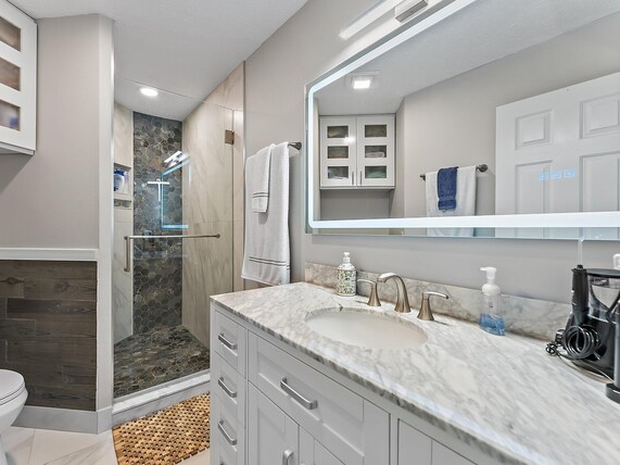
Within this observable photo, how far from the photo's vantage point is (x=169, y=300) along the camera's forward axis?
2.43 metres

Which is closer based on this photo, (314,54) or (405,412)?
(405,412)

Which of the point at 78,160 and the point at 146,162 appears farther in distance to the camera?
the point at 146,162

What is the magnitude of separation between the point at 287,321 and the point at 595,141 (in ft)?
3.06

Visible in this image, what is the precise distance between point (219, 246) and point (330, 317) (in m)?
1.53

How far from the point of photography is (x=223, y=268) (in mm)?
2362

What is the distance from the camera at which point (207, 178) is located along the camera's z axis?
2.42m

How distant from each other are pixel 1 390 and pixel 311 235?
5.01 feet

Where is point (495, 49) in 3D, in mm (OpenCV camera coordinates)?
(558, -553, 915)

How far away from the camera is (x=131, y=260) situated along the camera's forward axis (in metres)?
2.03

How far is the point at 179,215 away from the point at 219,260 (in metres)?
0.49

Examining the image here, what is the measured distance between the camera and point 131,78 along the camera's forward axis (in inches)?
91.1

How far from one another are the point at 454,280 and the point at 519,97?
0.58m

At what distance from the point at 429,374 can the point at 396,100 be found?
1.01 m

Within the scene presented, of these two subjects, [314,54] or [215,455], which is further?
[314,54]

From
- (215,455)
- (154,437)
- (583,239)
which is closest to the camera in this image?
(583,239)

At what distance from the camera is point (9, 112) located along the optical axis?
4.98 ft

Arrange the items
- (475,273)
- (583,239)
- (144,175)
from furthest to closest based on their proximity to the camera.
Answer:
(144,175), (475,273), (583,239)

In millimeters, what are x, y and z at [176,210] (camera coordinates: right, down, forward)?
(-1087, -180, 2324)

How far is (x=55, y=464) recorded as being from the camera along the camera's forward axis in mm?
1347

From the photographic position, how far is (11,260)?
165 centimetres

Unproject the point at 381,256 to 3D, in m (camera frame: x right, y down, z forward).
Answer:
(0.30, 0.10, 1.25)

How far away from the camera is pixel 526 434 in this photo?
0.43 metres
